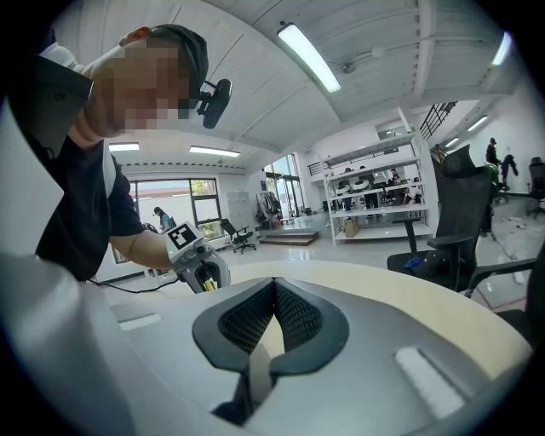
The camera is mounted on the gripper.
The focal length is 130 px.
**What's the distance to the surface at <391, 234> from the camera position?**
1.863 m

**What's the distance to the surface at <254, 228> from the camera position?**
4.749 m

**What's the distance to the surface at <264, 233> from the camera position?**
4.681 m

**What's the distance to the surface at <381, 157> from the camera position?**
5.696 m

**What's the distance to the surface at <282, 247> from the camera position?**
3.331 m

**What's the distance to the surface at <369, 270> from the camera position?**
0.330 m

